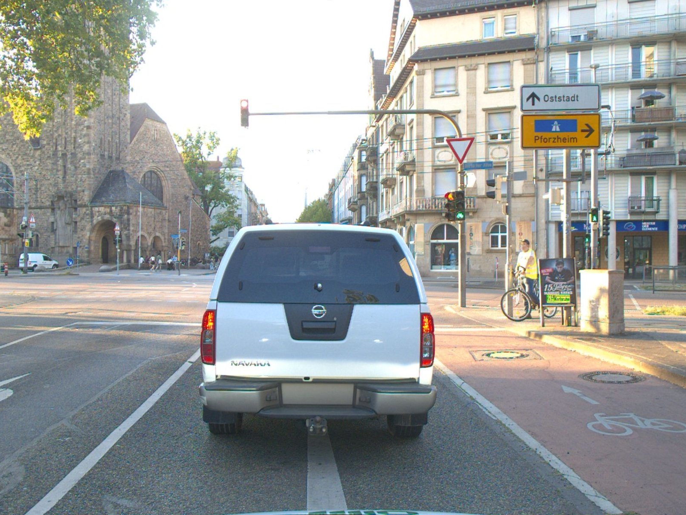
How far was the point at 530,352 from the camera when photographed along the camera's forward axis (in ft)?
34.6

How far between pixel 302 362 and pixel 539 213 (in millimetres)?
45759

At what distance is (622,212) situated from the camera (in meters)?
47.0

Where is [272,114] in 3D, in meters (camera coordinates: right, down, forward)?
(-2.22, -4.26, 21.67)

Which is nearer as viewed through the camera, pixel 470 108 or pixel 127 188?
pixel 470 108

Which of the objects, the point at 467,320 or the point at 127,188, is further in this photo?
the point at 127,188

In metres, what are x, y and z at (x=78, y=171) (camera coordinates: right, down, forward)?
(-29.33, -9.11, 76.11)

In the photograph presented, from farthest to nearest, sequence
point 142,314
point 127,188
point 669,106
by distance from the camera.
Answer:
point 127,188
point 669,106
point 142,314

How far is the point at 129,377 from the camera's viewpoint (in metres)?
8.44

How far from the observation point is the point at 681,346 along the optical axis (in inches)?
389

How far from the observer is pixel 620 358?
955 cm

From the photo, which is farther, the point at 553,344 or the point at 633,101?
the point at 633,101

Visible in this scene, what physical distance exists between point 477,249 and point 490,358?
4062cm

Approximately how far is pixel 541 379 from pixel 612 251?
4196 centimetres

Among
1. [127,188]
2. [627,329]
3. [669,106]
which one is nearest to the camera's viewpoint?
[627,329]

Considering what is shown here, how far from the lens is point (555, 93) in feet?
43.4

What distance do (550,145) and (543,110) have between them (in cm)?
66

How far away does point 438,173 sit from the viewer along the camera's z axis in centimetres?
5128

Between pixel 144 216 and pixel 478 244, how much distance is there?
41059mm

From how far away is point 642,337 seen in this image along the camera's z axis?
429 inches

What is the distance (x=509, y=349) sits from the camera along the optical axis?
10.9 metres

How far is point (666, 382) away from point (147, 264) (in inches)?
2765

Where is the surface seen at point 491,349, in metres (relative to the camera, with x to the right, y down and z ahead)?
(2.36, 1.39, 11.07)
